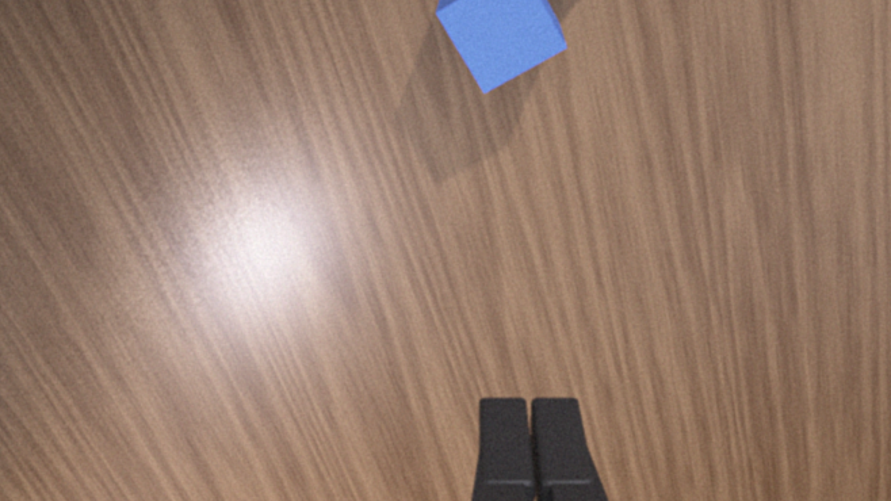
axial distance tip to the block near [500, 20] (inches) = 4.4
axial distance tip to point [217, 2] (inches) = 5.7
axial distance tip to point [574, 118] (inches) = 5.6
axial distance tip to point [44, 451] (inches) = 6.2
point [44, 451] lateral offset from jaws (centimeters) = left: 20.8
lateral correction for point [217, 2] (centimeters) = left: 9.5
